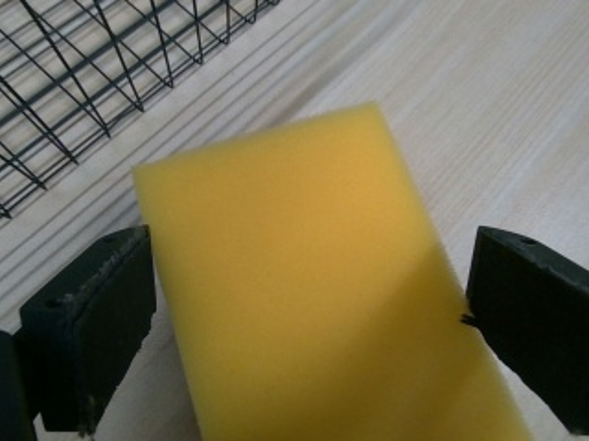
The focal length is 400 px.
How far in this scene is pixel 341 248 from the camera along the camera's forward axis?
0.089 m

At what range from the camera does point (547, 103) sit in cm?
15.5

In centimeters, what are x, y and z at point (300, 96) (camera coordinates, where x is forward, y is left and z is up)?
(14.5, -0.2, 4.5)

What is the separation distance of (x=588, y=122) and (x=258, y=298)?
14.8cm

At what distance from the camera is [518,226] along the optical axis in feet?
0.462

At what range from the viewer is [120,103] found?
0.135 meters

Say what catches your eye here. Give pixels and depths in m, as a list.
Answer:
- yellow sponge (319, 283): 0.086 m

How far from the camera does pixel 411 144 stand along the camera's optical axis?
0.474 ft

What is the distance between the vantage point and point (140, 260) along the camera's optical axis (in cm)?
8.3

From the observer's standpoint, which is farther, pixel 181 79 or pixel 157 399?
pixel 181 79

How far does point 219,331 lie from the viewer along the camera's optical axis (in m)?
0.082

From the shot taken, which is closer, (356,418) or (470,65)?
(356,418)

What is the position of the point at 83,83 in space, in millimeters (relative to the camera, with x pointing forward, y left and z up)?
(135, 73, 48)

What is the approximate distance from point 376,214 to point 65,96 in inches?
4.47

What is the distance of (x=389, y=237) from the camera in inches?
3.57

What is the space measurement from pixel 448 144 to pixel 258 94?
7.0 centimetres

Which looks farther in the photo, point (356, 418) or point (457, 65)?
point (457, 65)

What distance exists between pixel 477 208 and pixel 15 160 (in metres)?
0.150
